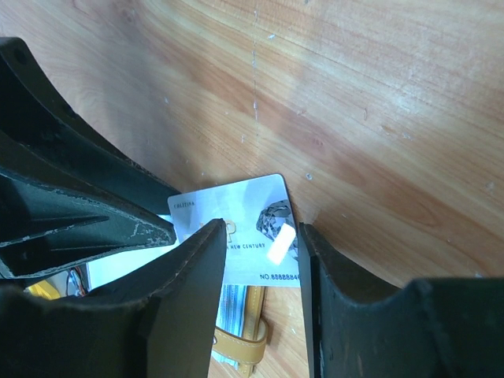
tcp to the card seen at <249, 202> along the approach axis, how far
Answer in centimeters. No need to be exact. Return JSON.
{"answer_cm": 2}

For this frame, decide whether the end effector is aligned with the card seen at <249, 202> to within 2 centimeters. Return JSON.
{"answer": true}

